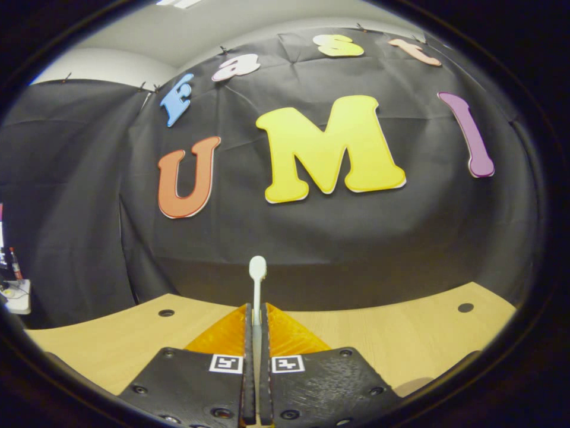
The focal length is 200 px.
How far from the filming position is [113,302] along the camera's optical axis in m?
0.600

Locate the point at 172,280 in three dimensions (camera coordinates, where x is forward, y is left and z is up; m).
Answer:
(0.616, 0.436, -0.299)

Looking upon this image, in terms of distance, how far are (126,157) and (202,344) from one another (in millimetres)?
1151

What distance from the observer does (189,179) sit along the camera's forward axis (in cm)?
59.7

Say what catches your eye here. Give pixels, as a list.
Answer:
- toothbrush (257, 279)

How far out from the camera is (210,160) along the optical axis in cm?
57.1

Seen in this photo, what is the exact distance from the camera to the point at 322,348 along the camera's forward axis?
0.075 metres

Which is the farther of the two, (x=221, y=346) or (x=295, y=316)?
(x=295, y=316)

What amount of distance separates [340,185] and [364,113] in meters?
0.240

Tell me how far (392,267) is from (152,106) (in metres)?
1.371

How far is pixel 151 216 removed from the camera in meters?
0.660

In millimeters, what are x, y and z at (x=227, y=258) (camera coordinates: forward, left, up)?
(528, 168, -150)

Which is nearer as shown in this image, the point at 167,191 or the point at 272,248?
the point at 272,248

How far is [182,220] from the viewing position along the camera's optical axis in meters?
0.597

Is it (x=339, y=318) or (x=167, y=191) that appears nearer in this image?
(x=339, y=318)

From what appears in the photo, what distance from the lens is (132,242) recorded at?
2.331 ft

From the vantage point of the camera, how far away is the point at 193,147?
23.68 inches

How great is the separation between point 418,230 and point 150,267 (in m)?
0.984
